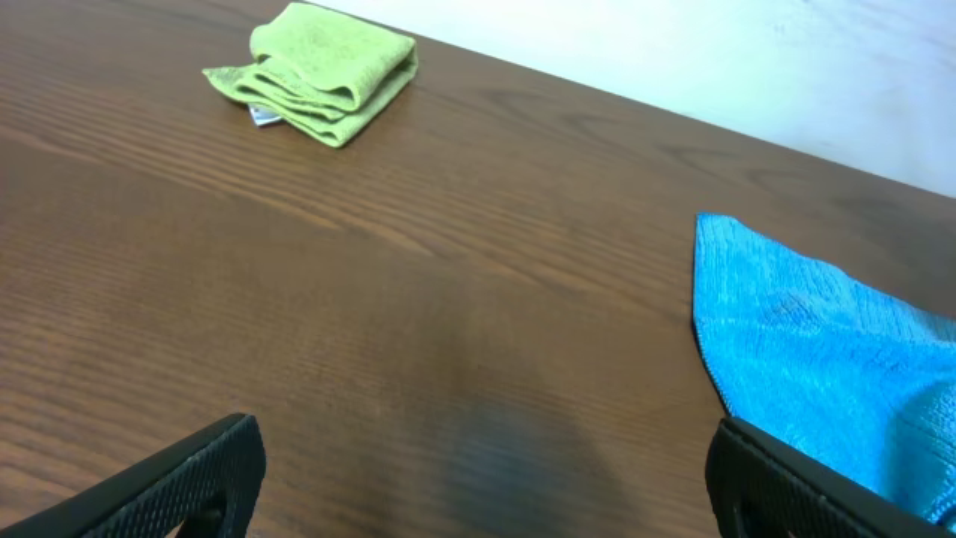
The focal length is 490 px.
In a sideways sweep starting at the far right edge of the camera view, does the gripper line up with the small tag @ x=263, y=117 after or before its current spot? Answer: after
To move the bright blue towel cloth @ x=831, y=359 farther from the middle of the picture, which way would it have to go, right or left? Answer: right
